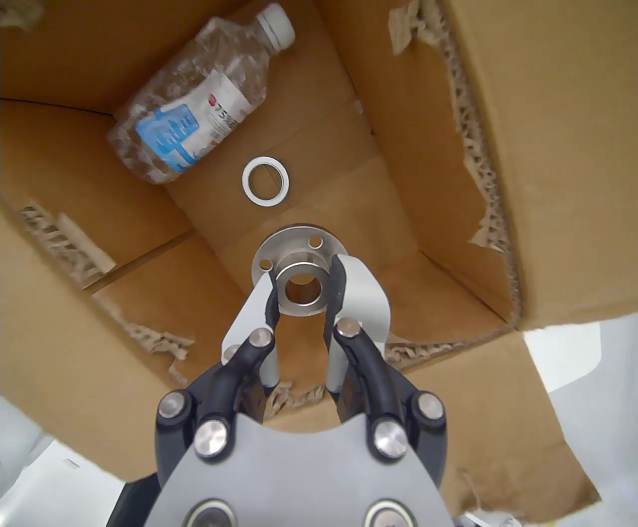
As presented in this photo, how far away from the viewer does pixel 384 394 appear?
0.220ft

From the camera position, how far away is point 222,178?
26.5cm

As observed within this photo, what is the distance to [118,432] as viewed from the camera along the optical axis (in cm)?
17.7

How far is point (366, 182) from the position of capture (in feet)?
0.842

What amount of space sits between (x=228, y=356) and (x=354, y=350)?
44mm

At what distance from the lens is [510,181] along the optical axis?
9.9 centimetres

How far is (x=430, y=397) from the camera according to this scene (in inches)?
2.76

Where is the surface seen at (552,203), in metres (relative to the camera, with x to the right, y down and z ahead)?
(0.111, -0.027, 0.097)

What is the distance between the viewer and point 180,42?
0.198 m

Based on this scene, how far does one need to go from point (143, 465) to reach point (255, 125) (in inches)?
12.61

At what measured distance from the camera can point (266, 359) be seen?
8.3 cm

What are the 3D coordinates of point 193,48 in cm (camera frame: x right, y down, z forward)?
(-9.4, -18.5, 19.1)

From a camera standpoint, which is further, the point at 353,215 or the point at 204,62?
the point at 353,215

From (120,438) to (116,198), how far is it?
19.4 cm

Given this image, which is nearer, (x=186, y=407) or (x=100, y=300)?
(x=186, y=407)

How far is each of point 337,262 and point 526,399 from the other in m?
0.150

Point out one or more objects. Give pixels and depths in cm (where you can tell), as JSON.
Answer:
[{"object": "clear plastic bottle", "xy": [195, 108]}, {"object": "metal flange", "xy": [299, 272], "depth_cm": 12.4}, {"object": "white ring", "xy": [266, 179]}]

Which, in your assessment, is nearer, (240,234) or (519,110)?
(519,110)
